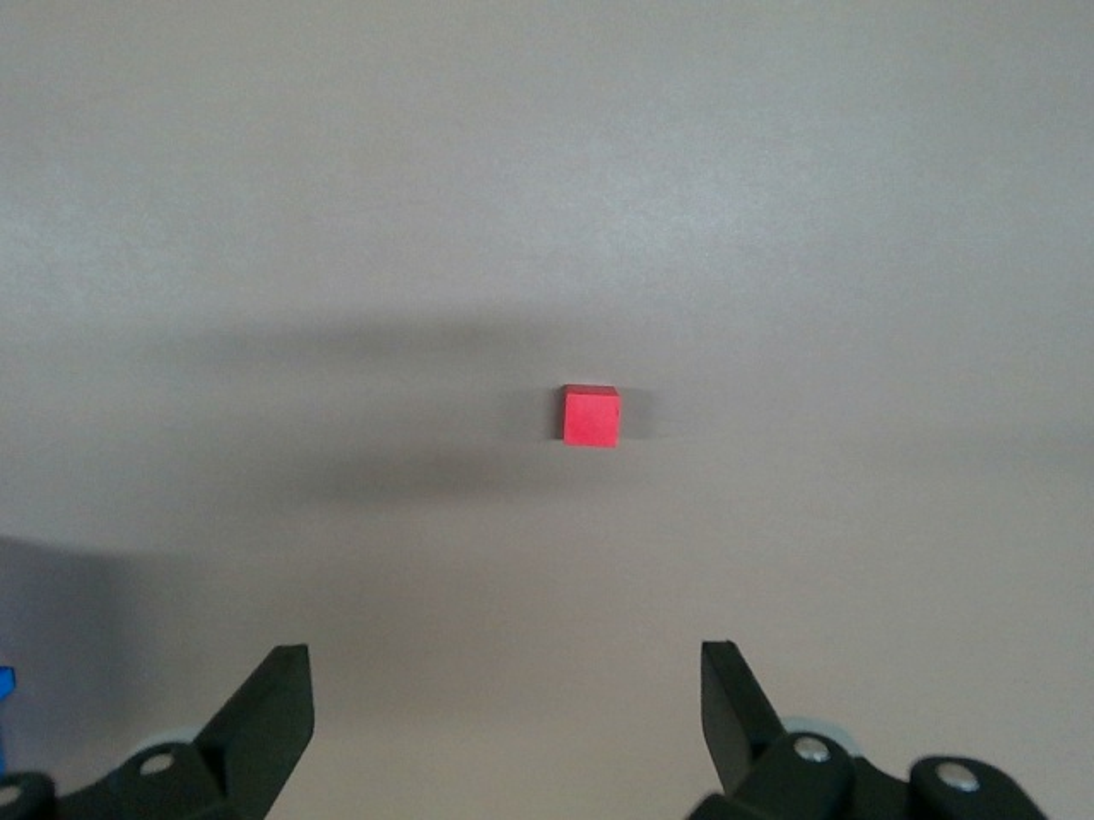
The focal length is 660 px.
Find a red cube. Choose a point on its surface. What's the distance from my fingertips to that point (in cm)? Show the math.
Where the fingertips would meet: at (507, 653), depth ≈ 16.4 cm
Red cube: at (590, 405), depth ≈ 43.4 cm
Ahead = object depth - fingertip depth = 43.4 - 16.4 = 27.0 cm
Right of the fingertips ≈ 3.7 cm
Down from the fingertips ≈ -6.4 cm
Distance = sqrt(ahead^2 + right^2 + down^2) = sqrt(27.0^2 + 3.7^2 + (-6.4)^2) = 28.0 cm
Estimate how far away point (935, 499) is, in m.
0.481
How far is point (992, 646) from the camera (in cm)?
50.7
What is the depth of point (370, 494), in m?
0.481
